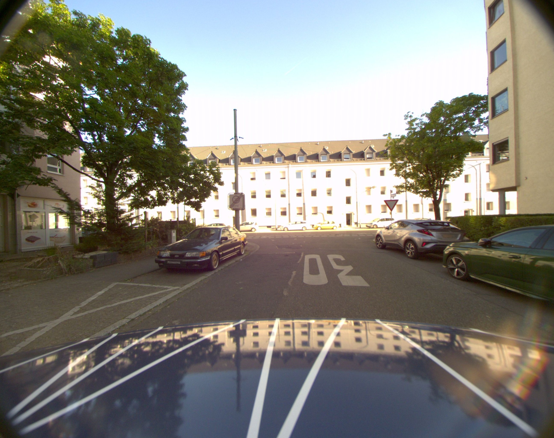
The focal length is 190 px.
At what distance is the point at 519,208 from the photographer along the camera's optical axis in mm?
10281

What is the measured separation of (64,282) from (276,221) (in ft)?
85.8

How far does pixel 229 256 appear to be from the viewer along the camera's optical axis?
24.7 ft

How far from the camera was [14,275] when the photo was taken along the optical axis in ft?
16.9

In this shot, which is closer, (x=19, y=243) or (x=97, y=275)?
(x=97, y=275)

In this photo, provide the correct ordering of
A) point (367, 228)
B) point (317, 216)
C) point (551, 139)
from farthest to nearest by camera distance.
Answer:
point (317, 216)
point (367, 228)
point (551, 139)

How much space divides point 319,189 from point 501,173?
885 inches

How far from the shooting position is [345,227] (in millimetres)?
32327

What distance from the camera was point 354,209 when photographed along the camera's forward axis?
32.5m

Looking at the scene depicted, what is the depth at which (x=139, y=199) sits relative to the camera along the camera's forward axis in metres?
13.2

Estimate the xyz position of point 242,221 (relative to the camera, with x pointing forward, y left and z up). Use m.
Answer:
(33.23, 6.02, -0.10)

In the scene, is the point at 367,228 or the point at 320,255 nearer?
the point at 320,255

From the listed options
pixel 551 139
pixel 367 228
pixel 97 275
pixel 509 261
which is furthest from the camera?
pixel 367 228

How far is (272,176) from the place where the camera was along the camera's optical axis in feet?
108

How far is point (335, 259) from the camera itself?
26.2 ft

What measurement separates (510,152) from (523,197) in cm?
251

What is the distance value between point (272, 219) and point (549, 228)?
28.3 m

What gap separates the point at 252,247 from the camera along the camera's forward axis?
484 inches

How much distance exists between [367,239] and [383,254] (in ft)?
20.2

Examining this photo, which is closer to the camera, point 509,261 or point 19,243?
point 509,261

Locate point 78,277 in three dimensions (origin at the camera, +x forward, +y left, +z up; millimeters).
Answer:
(5872, 6008, -1691)

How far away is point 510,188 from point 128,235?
61.1 ft

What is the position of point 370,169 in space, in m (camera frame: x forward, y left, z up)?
(32.63, -15.49, 8.60)
